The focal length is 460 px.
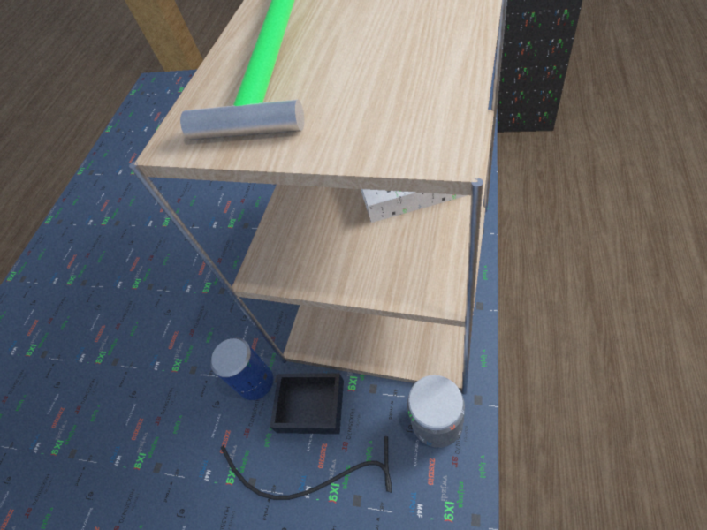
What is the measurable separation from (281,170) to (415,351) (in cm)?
47.7

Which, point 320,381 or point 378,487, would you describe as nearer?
point 378,487

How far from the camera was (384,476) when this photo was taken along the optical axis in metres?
0.69

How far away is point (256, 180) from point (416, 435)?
1.573ft

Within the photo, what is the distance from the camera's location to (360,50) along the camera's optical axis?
0.48 meters

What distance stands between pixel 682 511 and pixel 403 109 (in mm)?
1551

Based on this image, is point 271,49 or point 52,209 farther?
point 52,209

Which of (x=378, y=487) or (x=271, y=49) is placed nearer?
(x=271, y=49)

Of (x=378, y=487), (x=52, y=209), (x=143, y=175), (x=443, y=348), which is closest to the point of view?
(x=143, y=175)

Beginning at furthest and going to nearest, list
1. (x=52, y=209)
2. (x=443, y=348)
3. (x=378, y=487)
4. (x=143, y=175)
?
(x=52, y=209), (x=443, y=348), (x=378, y=487), (x=143, y=175)

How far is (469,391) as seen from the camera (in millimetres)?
741

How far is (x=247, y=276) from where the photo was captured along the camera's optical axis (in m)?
0.64

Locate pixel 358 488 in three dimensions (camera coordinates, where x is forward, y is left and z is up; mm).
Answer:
(691, -7, -335)

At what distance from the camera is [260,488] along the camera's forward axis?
2.346 ft

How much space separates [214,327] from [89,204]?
0.56m

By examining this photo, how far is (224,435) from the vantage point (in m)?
0.77

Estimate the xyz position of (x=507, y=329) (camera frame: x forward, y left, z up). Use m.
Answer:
(1.736, -0.582, -0.242)

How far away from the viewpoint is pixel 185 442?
77.7cm

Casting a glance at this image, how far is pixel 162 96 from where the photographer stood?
139.3 centimetres

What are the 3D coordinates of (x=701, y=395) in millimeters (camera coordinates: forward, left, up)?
(1494, -1130, -424)

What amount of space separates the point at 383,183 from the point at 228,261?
67.9cm

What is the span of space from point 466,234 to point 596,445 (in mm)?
1227

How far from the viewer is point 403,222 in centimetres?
64.0
